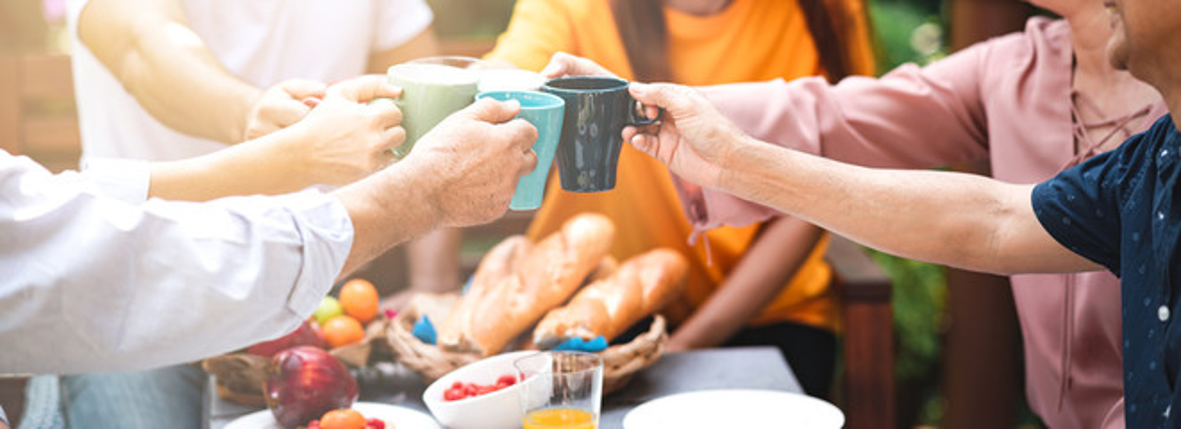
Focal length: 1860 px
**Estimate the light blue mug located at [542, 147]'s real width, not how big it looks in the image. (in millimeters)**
77 mm

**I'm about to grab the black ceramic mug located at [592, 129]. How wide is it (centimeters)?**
8.5 cm

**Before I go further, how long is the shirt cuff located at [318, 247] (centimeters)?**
9.3 cm

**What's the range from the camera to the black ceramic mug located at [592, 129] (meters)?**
1.617 m

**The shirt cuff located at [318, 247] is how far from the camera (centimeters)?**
141.8 cm

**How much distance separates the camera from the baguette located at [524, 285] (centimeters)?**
197.9 cm

